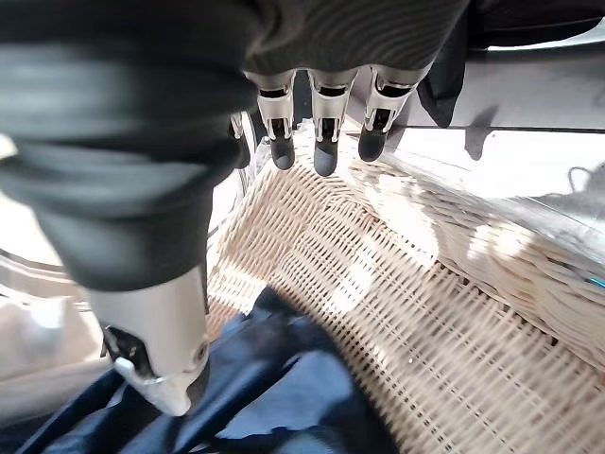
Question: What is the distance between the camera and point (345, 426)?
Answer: around 0.185 metres

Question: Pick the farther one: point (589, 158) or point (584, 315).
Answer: point (589, 158)

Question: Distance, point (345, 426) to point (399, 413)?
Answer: around 0.040 metres

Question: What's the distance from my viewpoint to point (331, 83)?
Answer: around 0.116 metres

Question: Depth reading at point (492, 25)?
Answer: around 0.270 metres

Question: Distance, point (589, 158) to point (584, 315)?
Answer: around 0.388 metres

